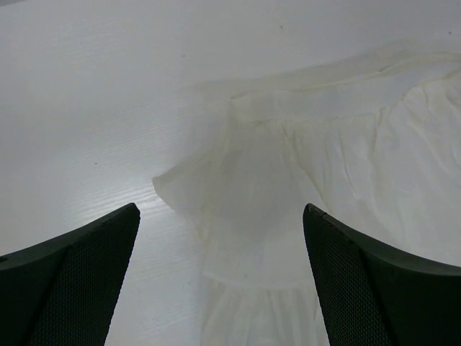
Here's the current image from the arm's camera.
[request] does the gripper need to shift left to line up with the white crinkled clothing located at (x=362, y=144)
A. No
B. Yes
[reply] A
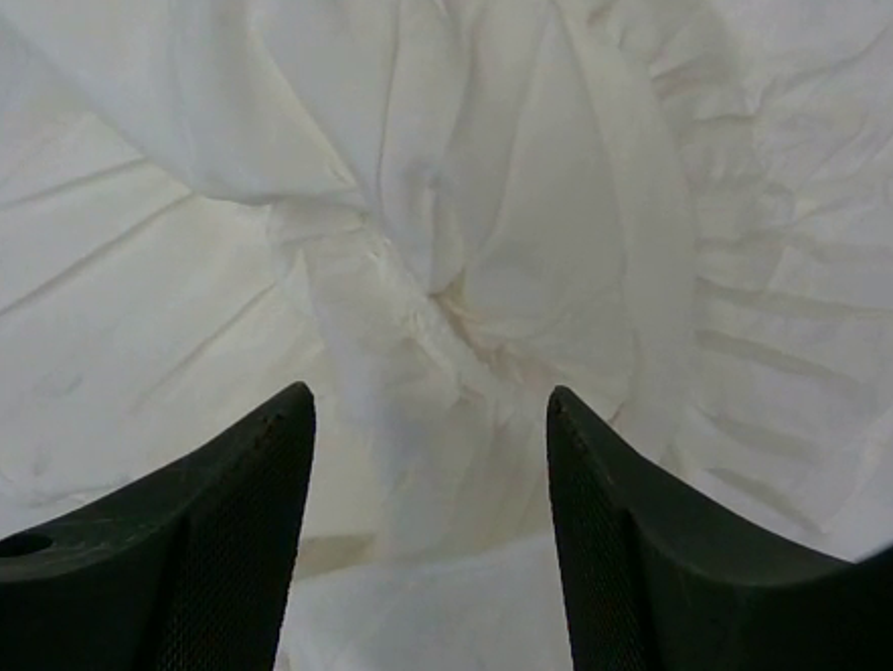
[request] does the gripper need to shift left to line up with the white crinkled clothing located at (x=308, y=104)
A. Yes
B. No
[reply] A
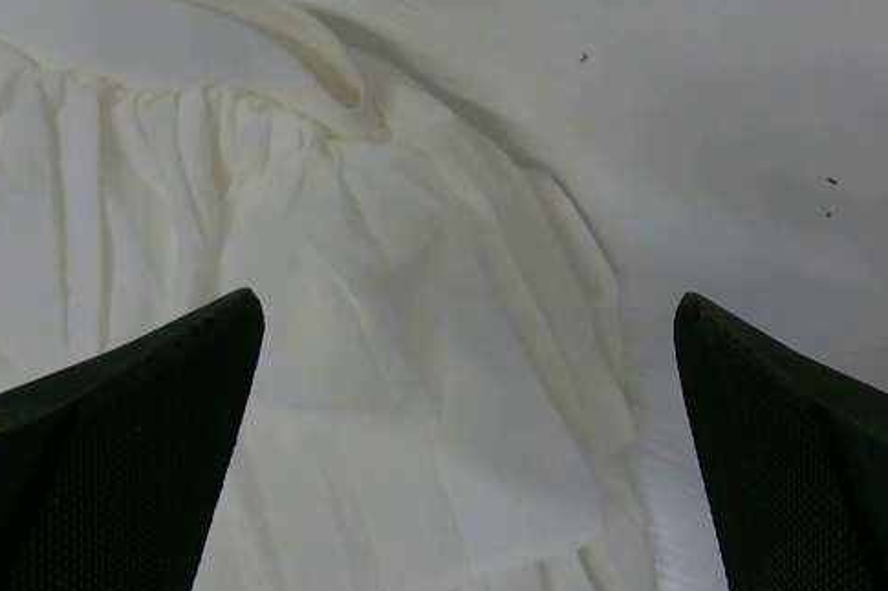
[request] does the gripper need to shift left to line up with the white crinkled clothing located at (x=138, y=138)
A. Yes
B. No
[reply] A
